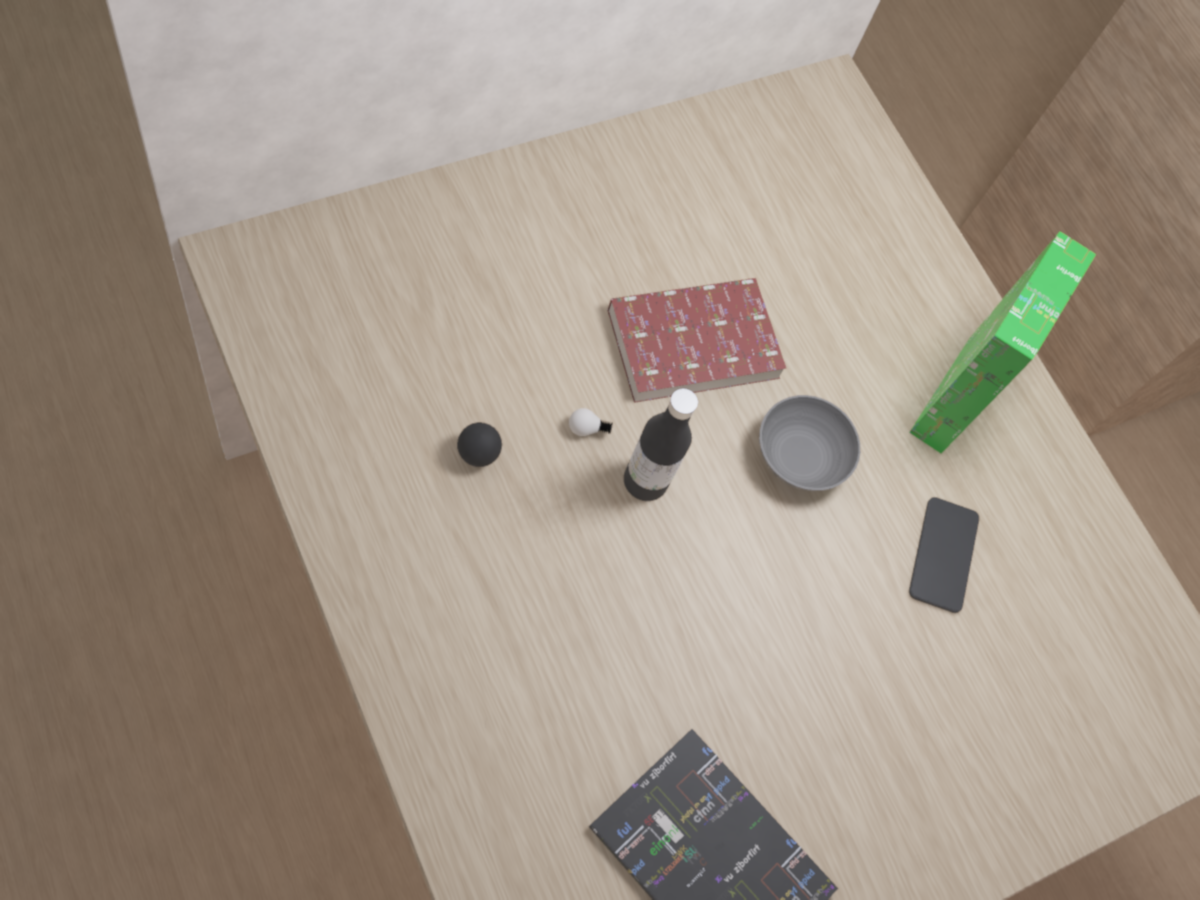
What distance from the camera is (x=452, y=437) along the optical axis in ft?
5.444

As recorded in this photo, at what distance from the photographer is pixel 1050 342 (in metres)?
2.636

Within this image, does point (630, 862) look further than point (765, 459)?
No

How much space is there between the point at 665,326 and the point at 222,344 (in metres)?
0.577

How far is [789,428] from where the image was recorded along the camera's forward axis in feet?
5.688

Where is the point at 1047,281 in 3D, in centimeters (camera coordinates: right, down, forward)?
(54.0, -20.3, 156.6)

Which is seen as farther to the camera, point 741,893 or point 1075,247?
point 1075,247

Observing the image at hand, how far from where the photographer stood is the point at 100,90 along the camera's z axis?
264.6 cm

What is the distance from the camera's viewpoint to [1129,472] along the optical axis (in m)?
2.656

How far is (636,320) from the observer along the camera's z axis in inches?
68.37

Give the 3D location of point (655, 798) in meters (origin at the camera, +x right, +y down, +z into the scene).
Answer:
(0.064, 0.402, 1.498)

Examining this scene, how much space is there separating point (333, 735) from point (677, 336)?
3.143 ft

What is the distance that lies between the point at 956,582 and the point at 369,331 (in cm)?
83.1

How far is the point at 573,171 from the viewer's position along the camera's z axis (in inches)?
73.18

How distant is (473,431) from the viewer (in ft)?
5.274

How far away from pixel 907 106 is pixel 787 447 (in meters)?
1.536

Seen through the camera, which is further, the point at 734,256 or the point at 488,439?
the point at 734,256
